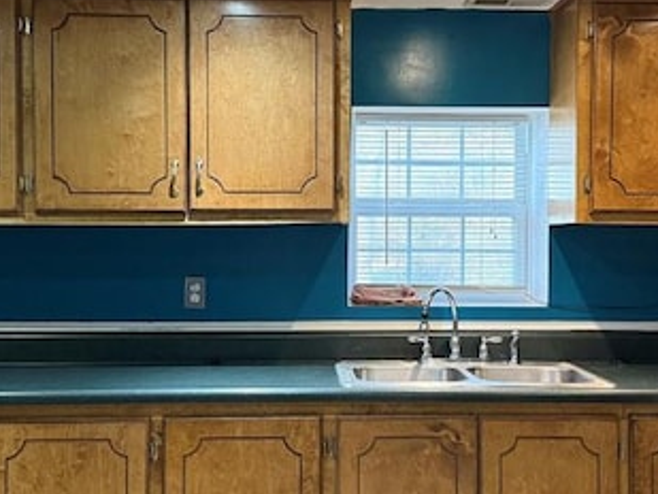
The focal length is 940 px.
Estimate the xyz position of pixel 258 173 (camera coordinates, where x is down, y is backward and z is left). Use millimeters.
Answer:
(-231, -2948, 221)

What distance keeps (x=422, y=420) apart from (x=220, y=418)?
0.57 metres

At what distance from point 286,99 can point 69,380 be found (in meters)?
1.08

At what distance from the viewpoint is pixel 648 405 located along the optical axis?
8.85ft

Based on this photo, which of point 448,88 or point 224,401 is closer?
point 224,401

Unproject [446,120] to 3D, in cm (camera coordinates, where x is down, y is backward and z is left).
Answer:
(-46, -342, -43)

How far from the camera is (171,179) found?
293 cm

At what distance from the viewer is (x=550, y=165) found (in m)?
3.32

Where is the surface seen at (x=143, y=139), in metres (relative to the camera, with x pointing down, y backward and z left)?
(-0.34, -2.93, 0.58)

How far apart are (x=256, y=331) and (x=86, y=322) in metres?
0.59

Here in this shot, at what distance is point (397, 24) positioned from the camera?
3.31 metres

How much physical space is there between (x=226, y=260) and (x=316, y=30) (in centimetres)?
86

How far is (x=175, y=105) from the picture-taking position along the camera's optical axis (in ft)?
9.63

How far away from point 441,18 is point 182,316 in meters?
1.39

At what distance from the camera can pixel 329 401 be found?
8.72 ft

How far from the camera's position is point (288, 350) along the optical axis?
3.26 m

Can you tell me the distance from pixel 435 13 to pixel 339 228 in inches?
32.8

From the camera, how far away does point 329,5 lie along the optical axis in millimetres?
2960

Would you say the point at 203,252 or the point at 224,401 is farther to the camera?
the point at 203,252

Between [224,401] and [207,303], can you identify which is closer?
[224,401]

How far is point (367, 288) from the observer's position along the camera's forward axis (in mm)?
3382
